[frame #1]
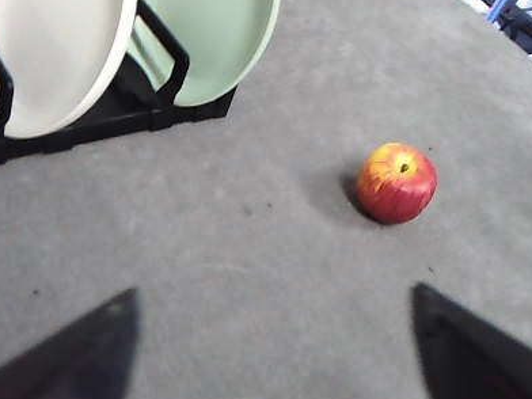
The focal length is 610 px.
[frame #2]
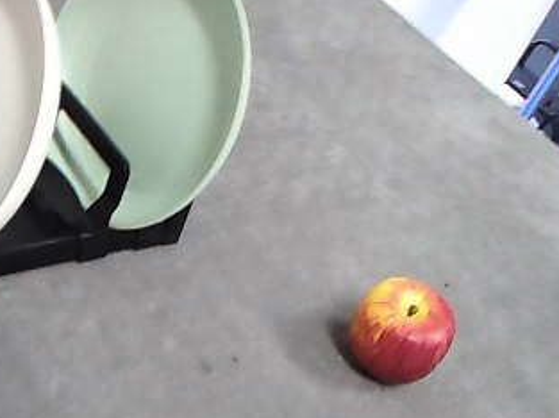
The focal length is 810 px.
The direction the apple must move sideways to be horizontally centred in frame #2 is left.
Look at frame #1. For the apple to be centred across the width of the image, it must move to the left.
